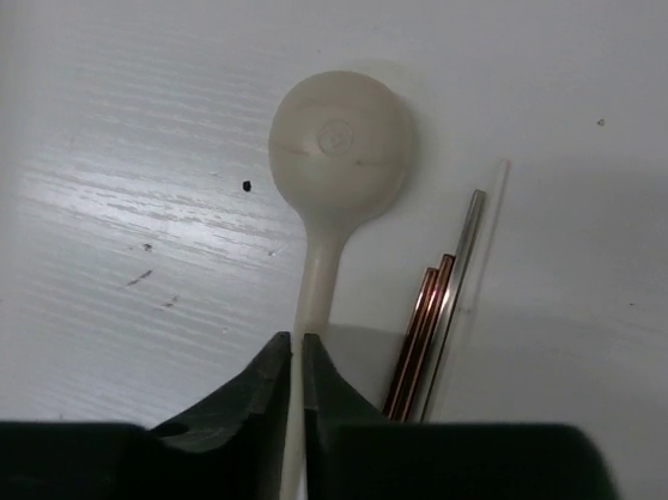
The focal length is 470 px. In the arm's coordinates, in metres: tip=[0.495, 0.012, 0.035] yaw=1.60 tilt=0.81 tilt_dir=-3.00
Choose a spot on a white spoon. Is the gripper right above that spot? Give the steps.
White spoon: pixel (340, 134)
Where the gripper would land: (303, 334)
Gap right in the image ≈ 0.014 m
Gap up in the image ≈ 0.064 m
Image right, in the arm's axes = (cos(yaw), sin(yaw)) = (cos(1.60), sin(1.60)) = (-0.029, 1.000)
Image up, in the arm's axes = (-sin(yaw), cos(yaw)) = (-1.000, -0.029)
Move = gap right * image right + gap up * image up = 0.014 * (-0.029, 1.000) + 0.064 * (-1.000, -0.029) = (-0.064, 0.012) m
Target = tip + move = (0.495, 0.012) + (-0.064, 0.012) = (0.431, 0.024) m
Length of the move = sqrt((-0.064)^2 + 0.012^2) = 0.065 m
Lined up (within 0.02 m)? 0.065 >= 0.02, so no
